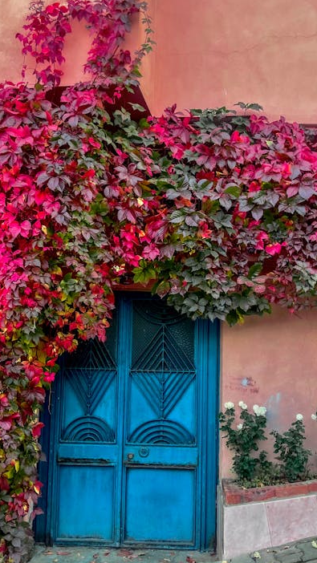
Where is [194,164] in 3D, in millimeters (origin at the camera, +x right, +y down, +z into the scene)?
(294, -948, 4139)

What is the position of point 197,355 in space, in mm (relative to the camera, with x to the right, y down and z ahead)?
(346, 668, 4461)

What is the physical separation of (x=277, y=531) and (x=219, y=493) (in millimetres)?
613

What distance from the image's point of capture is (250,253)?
161 inches

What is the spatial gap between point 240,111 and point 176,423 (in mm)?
2828

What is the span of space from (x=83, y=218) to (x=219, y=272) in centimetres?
114

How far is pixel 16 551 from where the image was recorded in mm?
3605

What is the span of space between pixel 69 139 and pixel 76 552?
11.0ft

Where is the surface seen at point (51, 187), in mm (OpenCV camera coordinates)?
(-748, -658, 3548)

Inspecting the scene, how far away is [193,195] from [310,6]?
2.36 m

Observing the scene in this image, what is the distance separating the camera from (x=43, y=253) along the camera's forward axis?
3.65 m

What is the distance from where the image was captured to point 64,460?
437 cm

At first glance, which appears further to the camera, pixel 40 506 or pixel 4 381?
pixel 40 506

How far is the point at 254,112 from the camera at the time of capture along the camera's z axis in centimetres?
457

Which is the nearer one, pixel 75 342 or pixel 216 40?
pixel 75 342

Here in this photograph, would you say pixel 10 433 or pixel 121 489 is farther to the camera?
pixel 121 489

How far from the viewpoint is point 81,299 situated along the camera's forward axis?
12.2 ft

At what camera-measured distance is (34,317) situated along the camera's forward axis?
355 cm

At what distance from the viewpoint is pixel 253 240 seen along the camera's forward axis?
3962mm

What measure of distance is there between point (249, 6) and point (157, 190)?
86.5 inches

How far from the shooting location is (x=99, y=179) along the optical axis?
12.5ft
